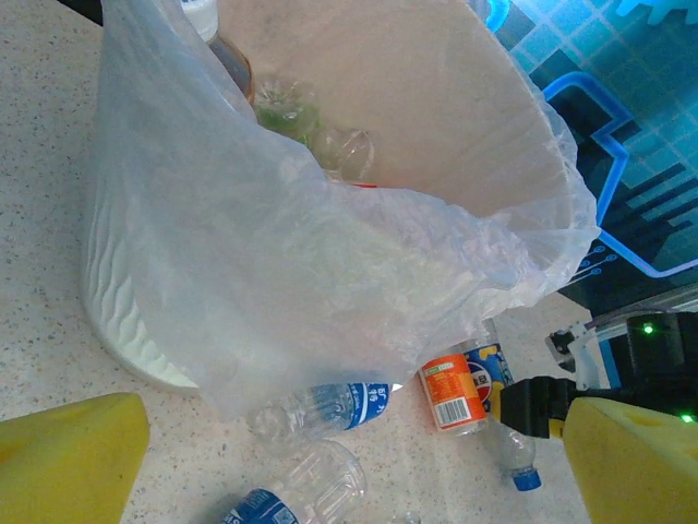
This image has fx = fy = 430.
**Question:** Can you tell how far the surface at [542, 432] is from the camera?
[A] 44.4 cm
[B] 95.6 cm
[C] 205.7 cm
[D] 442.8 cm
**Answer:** [A] 44.4 cm

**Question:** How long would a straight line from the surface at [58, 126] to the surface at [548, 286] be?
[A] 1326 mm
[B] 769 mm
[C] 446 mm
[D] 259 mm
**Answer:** [C] 446 mm

